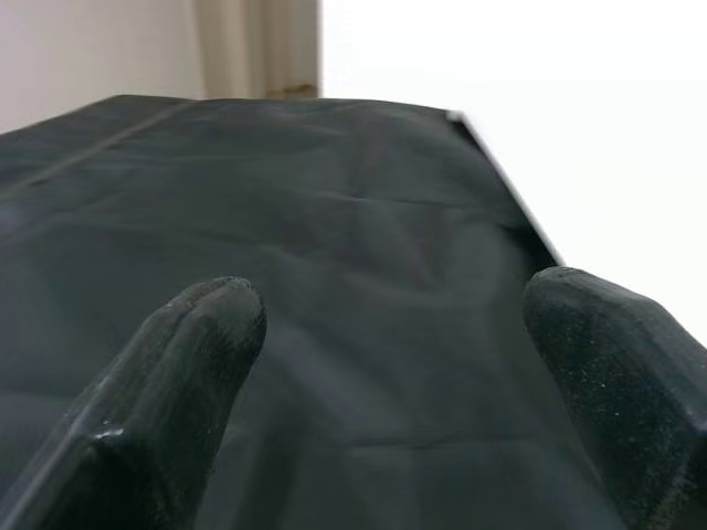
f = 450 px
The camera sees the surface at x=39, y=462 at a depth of 54 mm.
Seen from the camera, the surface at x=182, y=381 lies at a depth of 64 mm.
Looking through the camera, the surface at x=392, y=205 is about 314 mm away.
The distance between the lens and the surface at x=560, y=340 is 86 mm.
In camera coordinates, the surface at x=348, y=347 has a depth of 188 mm.
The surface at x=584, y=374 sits 79 mm from the camera.
